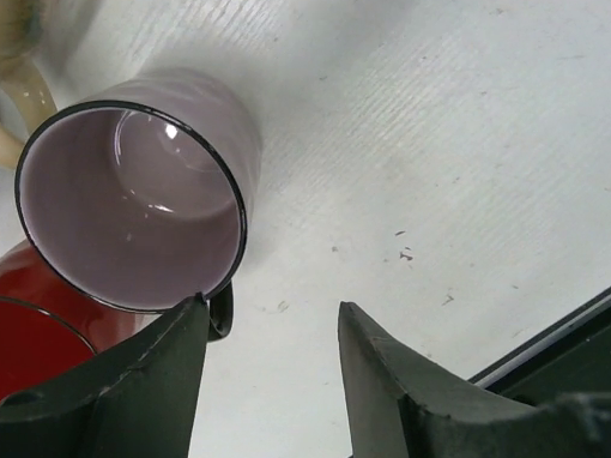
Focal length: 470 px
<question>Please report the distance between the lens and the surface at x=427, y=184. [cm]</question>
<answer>Estimated at 26.0cm.</answer>
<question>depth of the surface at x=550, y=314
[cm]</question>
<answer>Looks like 30.0cm.</answer>
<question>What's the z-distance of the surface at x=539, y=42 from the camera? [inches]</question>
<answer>8.9in, roughly.</answer>
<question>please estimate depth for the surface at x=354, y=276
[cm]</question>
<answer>Estimated at 28.8cm.</answer>
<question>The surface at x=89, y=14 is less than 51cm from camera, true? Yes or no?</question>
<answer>Yes.</answer>
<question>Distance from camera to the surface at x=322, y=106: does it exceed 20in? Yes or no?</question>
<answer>No.</answer>
